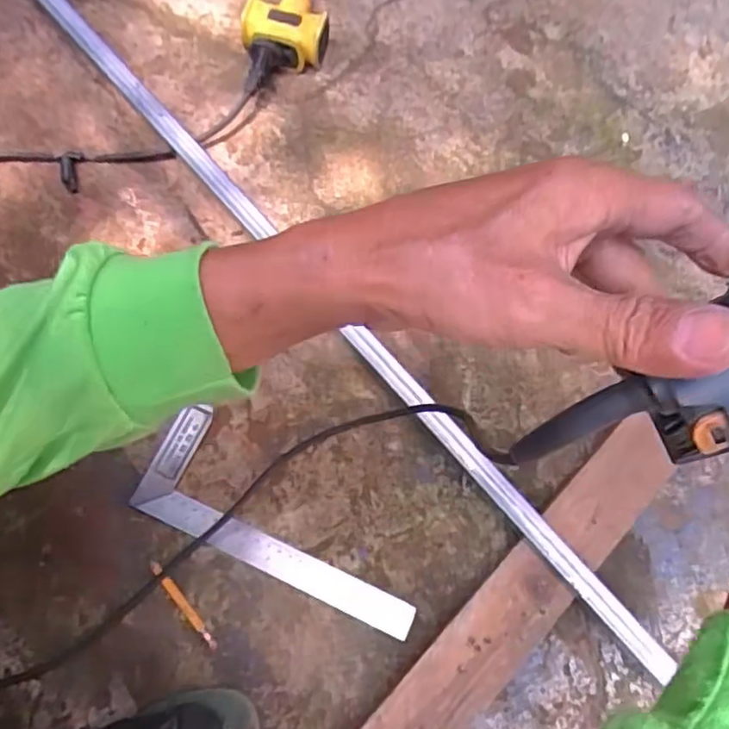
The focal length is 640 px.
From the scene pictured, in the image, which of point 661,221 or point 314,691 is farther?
point 314,691

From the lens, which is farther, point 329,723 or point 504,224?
point 329,723

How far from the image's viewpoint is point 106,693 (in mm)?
500

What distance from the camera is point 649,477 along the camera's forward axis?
1.773 ft

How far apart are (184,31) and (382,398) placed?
1.493 ft

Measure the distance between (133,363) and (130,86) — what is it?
0.49m

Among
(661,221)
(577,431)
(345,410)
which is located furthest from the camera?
(345,410)

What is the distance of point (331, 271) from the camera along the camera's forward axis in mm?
214

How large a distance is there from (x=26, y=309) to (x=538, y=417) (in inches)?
17.27

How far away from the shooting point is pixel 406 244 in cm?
20.6

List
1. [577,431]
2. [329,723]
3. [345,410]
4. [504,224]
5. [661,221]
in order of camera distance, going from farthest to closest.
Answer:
1. [345,410]
2. [329,723]
3. [577,431]
4. [661,221]
5. [504,224]

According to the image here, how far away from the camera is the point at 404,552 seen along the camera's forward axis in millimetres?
539

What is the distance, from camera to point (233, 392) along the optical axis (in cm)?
26.6

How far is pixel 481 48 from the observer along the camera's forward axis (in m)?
0.69

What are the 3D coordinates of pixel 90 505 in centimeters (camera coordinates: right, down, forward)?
(-22.7, 11.7, 53.4)

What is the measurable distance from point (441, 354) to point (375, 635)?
249mm

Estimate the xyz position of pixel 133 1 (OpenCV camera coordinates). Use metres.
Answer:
(-0.250, -0.394, 0.698)

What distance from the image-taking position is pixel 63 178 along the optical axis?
2.055 ft

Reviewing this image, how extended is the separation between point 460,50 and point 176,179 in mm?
335

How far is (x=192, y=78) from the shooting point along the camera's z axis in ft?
2.24

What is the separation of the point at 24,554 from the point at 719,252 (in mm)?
531

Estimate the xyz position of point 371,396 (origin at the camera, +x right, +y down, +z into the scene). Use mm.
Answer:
(7, 29, 573)

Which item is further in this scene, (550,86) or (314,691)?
(550,86)
